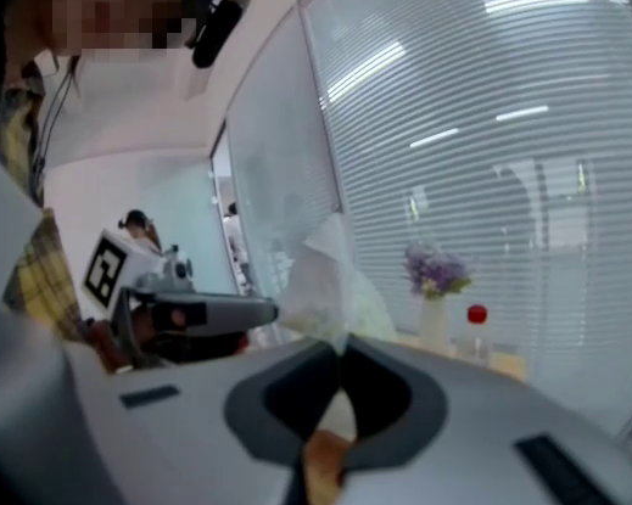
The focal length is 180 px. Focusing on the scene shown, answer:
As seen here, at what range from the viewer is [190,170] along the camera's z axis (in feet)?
6.385

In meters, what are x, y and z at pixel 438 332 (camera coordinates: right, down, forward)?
(0.262, 0.178, 0.326)

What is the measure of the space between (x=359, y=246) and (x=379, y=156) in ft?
0.967

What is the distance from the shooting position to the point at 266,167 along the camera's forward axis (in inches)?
37.32

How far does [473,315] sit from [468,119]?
40.9cm

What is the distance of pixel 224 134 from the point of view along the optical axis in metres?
1.574

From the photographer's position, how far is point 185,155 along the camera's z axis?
1.896m

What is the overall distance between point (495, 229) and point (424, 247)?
18.3cm

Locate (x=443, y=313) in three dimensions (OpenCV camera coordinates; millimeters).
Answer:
(268, 133, 323)

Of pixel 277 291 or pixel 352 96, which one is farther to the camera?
pixel 277 291

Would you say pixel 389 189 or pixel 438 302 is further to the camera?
pixel 389 189

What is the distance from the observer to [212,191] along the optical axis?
2102 millimetres

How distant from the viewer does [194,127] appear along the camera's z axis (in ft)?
5.665

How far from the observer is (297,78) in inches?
23.91

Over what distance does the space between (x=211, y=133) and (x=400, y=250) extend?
2330 millimetres

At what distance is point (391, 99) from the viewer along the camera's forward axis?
379mm

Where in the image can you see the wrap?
(324,280)

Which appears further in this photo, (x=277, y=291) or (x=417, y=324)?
(x=277, y=291)
